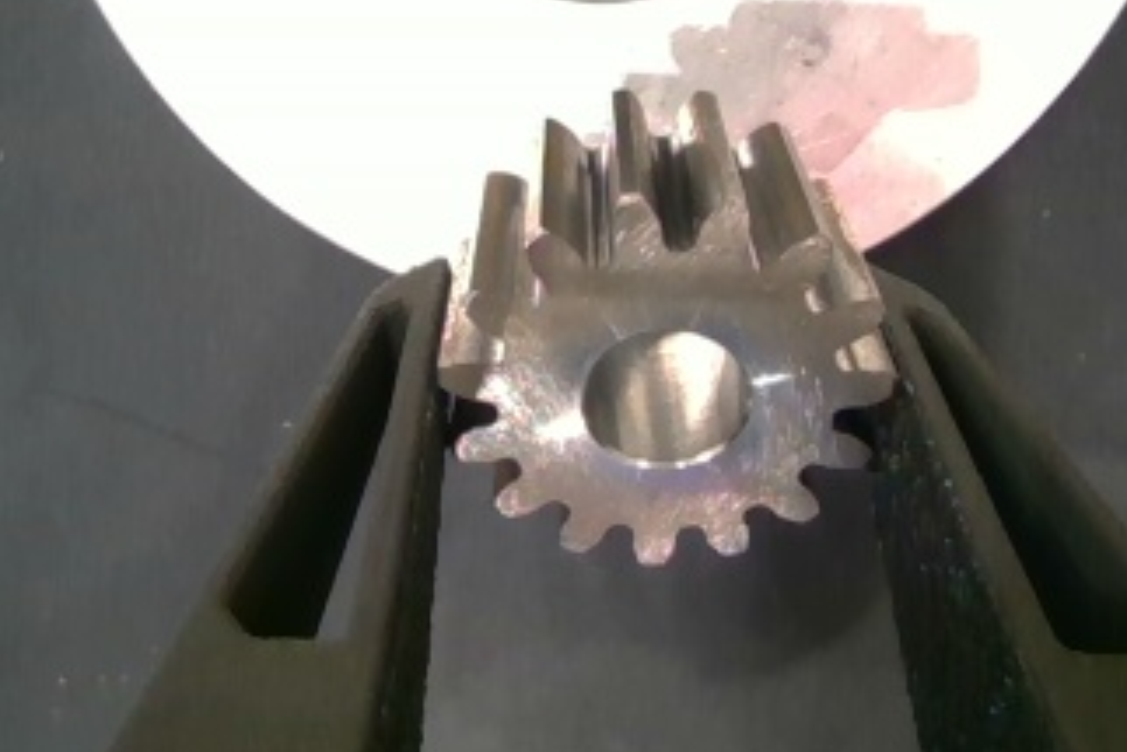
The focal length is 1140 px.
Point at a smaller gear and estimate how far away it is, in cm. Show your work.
Pixel: (659, 393)
Edges: (550, 122), (747, 536)
Size in the image = √((747 − 550)² + (536 − 122)²) = 458 px
True size ≈ 4.6 cm
Depth = focal length × true size ÷ size in the image = 1140 × 4.6 ÷ 458 = 11.4 cm
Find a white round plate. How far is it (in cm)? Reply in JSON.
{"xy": [239, 26], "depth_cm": 14.6}
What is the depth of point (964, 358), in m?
0.103
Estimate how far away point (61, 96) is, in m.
0.156
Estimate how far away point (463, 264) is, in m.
0.114
